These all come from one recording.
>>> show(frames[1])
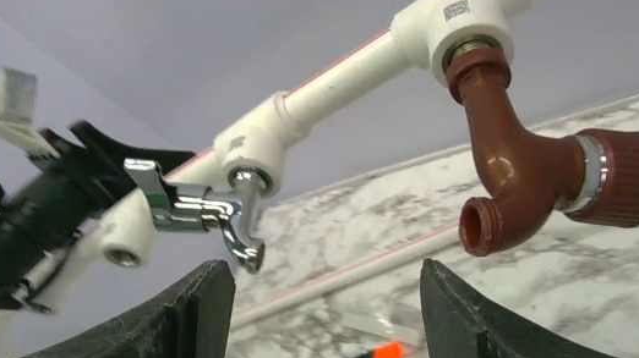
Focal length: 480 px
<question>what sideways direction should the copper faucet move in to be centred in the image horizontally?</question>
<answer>left</answer>
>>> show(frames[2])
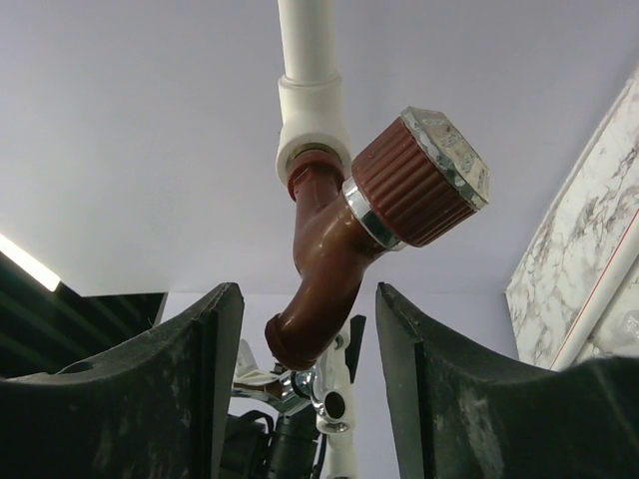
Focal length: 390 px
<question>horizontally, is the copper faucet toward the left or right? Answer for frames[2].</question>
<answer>right</answer>
